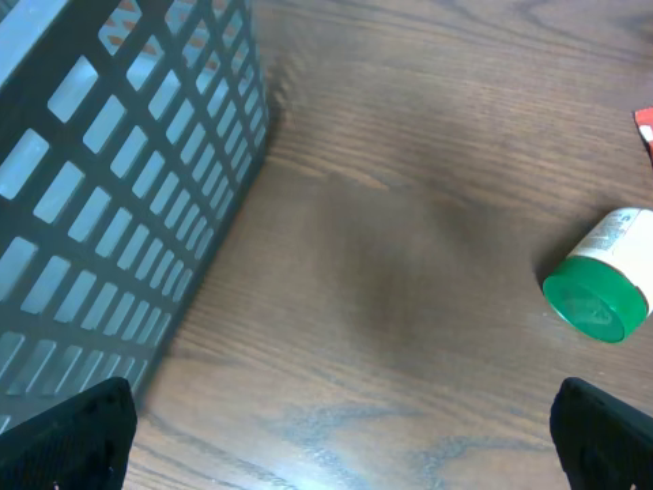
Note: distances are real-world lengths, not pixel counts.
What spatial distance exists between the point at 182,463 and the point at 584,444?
33.1 centimetres

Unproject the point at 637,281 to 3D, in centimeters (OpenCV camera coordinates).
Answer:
(21.1, 2.5, 29.2)

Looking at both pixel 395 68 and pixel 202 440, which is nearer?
pixel 202 440

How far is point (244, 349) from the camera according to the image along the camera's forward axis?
0.367m

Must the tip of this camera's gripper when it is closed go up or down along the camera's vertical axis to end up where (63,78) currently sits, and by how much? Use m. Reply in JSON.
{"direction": "up", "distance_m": 0.097}

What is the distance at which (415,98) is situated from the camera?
0.439 m

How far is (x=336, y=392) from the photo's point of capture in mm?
348

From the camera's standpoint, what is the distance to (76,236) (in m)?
0.205

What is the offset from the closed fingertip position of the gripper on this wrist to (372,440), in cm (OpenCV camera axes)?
(3.3, 11.4, 23.8)

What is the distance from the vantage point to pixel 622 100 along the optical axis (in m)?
0.414

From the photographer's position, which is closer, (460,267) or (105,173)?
(105,173)

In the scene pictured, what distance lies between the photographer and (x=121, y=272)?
0.249 m

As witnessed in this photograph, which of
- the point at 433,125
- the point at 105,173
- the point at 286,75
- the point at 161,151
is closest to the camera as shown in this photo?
the point at 105,173

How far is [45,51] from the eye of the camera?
157mm

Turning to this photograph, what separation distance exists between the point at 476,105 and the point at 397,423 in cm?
30.4

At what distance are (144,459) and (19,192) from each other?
258mm

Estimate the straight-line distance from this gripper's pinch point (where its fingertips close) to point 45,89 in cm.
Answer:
15.3

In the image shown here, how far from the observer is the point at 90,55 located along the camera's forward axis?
0.576 feet

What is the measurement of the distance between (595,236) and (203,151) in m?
0.283

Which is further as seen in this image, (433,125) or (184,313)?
(433,125)

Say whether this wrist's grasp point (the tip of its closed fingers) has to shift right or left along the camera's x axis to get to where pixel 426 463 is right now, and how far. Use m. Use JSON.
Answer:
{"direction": "right", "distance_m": 0.072}

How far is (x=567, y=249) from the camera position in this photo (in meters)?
0.368

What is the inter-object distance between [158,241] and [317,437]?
18.9cm

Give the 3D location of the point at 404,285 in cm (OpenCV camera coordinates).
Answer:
(6.6, 3.4, 37.3)

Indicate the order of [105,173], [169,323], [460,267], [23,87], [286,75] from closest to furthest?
[23,87]
[105,173]
[169,323]
[460,267]
[286,75]

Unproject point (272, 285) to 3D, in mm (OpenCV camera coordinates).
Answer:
(-46, 35, 384)

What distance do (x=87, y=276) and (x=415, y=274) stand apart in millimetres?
248
